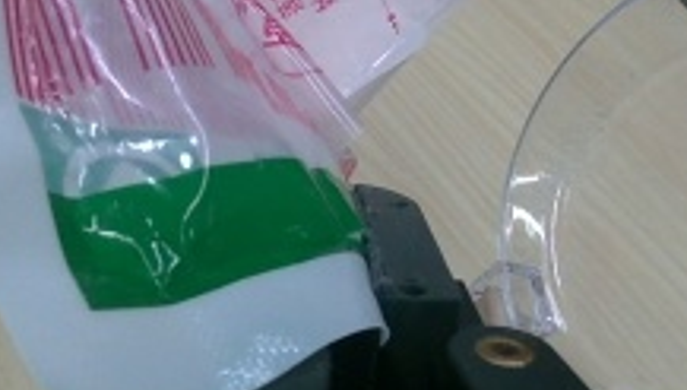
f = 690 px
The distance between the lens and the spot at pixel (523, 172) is 157 mm.
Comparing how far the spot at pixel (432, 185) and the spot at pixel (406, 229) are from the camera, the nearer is the spot at pixel (406, 229).
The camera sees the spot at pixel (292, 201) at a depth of 85 mm.
